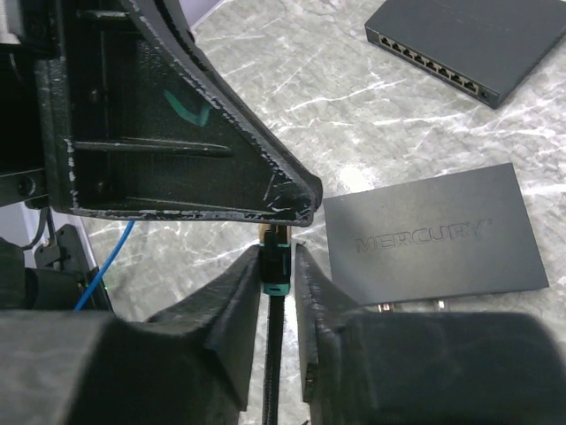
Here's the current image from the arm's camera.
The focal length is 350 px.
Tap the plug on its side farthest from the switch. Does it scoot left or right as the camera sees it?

Right.

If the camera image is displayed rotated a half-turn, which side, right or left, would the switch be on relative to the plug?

Left.

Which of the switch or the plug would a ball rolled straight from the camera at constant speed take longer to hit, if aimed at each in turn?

The switch.

